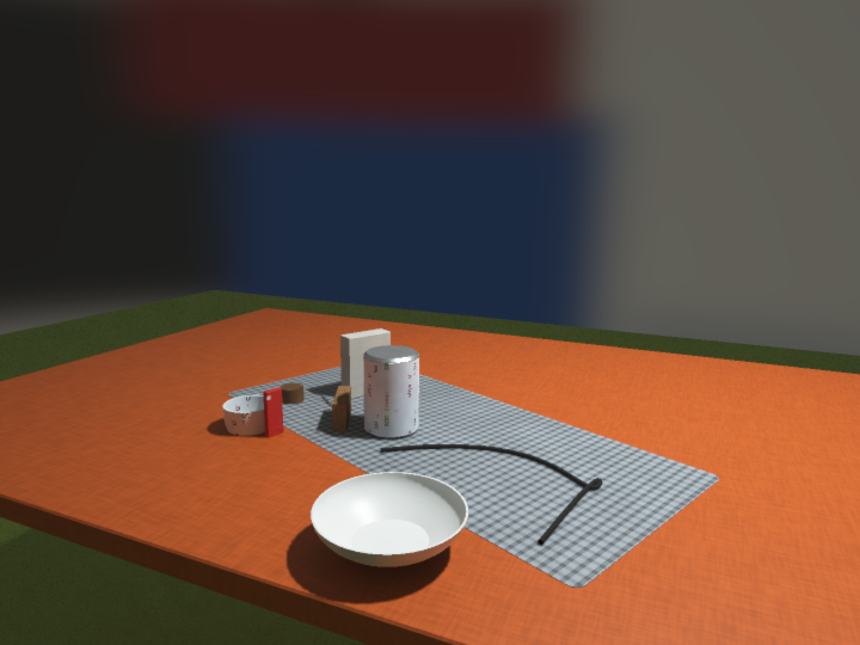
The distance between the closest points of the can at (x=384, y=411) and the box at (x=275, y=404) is 4.2 inches.
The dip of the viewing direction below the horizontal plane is 13°.
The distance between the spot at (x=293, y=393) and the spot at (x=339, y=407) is 5.3 inches.
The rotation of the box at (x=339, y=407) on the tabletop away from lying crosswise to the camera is 88°.
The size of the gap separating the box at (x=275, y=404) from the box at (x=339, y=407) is 2.6 inches.
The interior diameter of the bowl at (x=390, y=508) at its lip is 5.5 inches.
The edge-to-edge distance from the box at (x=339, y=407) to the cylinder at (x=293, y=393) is 2.9 inches.
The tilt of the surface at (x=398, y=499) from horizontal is 37°.
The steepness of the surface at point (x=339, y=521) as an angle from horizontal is 35°.
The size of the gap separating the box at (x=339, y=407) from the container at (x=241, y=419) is 3.1 inches.
